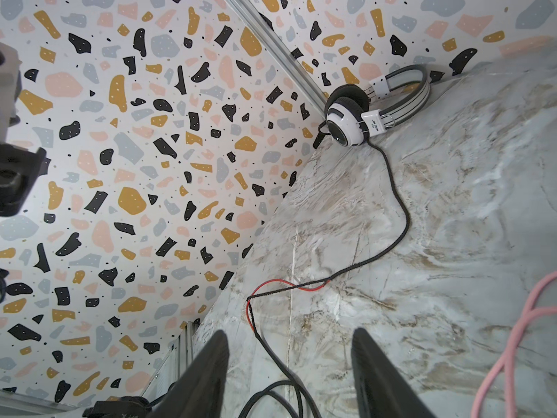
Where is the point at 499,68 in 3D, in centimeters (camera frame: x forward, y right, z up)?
(32.6, 32.4, 19.2)

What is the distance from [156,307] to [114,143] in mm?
408

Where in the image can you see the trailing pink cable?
(513,344)

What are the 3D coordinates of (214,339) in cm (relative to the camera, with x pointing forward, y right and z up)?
(8.7, -2.3, -4.4)

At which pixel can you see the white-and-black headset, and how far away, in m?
(347,122), 0.456 m

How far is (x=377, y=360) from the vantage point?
7.3cm

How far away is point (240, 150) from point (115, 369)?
639mm

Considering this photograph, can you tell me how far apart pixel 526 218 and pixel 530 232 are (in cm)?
1.4

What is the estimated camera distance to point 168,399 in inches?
2.48

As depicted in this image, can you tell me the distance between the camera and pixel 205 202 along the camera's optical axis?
2.195ft

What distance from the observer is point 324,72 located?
0.637 meters

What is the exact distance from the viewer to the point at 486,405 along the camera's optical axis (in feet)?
0.542

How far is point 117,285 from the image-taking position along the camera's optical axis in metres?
0.619

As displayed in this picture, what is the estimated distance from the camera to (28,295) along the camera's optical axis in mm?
560

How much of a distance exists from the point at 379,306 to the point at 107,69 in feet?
2.353

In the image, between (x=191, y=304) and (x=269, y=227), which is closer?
(x=269, y=227)

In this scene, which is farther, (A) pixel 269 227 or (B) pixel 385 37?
(A) pixel 269 227

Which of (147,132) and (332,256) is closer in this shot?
(332,256)

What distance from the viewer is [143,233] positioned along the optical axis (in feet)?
2.055
